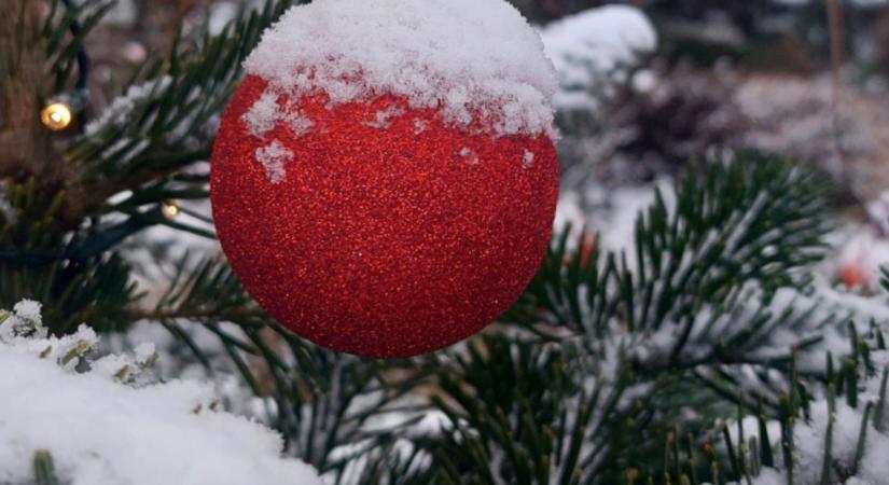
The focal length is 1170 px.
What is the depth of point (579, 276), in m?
0.358
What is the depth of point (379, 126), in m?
0.269
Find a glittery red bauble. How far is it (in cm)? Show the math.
Location: (382, 222)
Endpoints: (213, 206), (546, 238)
Size in the image = √((546 - 213)² + (238 - 206)²) = 335 px
Actual size ≈ 7.8 cm
Distance = focal length · actual size / size in the image = 1170 · 7.8 / 335 = 27.2 cm
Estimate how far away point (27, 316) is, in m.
0.248
